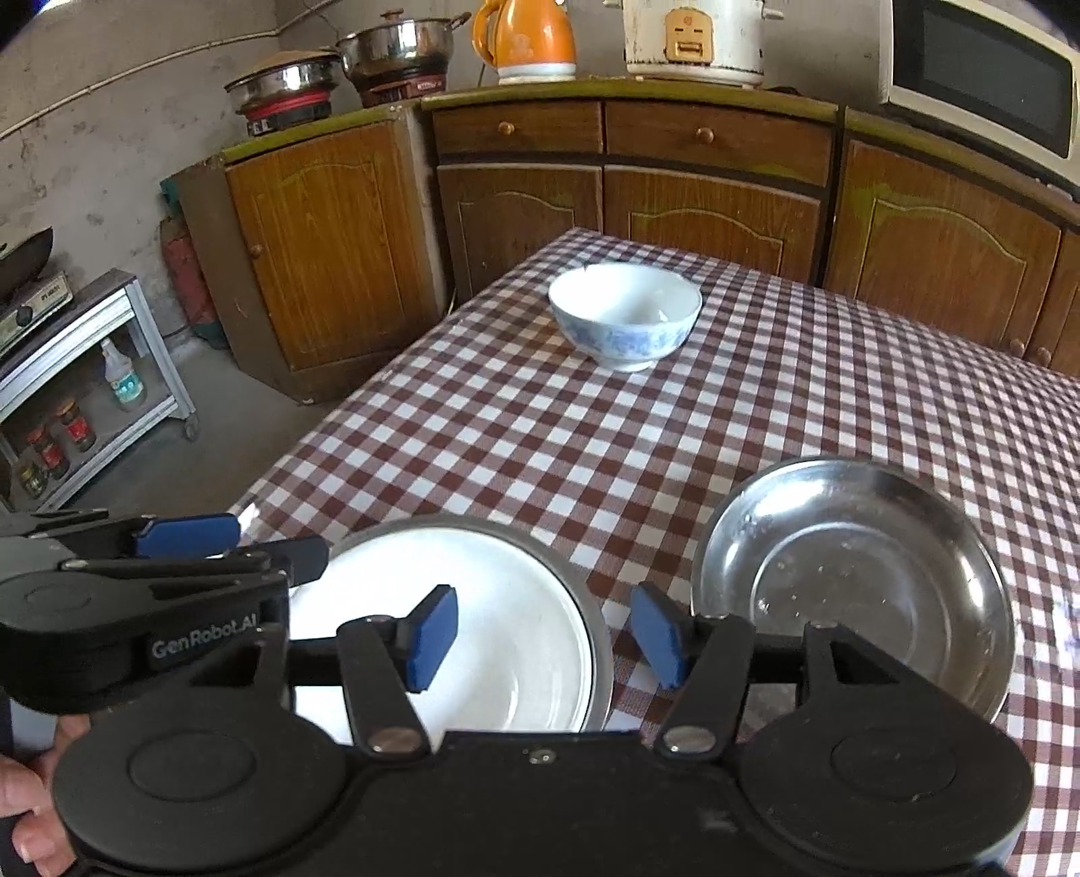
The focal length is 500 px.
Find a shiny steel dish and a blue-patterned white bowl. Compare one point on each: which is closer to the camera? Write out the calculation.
Shiny steel dish: at (823, 540), depth ≈ 28.3 cm
Blue-patterned white bowl: at (586, 299), depth ≈ 43.7 cm
Depths: 28.3 < 43.7
Closer: shiny steel dish
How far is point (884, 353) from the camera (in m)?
0.433
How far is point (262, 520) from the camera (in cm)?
31.5
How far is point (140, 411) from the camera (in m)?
0.993
